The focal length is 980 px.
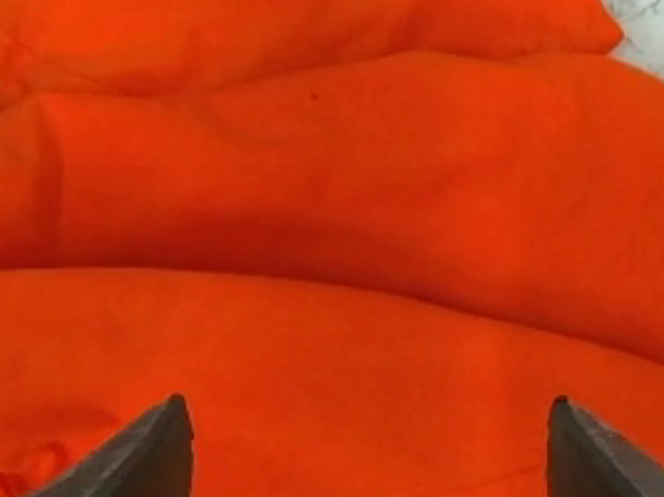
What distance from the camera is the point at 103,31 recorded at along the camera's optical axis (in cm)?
37.2

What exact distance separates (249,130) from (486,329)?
107 millimetres

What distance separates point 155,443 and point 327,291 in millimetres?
206

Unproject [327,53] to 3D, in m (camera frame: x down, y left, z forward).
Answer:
(-0.071, 0.001, 0.360)

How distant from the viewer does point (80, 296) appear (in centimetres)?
32.1

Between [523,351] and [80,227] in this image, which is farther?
[80,227]

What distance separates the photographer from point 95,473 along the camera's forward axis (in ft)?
0.38

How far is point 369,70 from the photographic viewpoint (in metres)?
0.33

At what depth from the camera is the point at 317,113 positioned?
33.8 centimetres

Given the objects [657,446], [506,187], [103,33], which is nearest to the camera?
[657,446]

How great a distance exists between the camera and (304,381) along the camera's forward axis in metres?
0.33

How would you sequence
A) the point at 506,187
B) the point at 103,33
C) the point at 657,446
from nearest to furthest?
1. the point at 657,446
2. the point at 506,187
3. the point at 103,33

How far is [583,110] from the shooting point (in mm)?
328

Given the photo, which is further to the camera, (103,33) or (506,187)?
(103,33)

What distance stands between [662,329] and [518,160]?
0.08 m

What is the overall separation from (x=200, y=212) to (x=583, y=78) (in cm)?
14.0

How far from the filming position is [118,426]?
0.35 meters

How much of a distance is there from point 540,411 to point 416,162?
95 mm

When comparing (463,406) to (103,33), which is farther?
(103,33)

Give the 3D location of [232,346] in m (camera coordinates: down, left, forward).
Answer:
(0.034, 0.033, 0.332)

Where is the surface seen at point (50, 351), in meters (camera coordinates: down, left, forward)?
(0.035, 0.093, 0.325)

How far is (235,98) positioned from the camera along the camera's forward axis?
0.34 metres

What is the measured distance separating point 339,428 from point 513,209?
9.7 cm
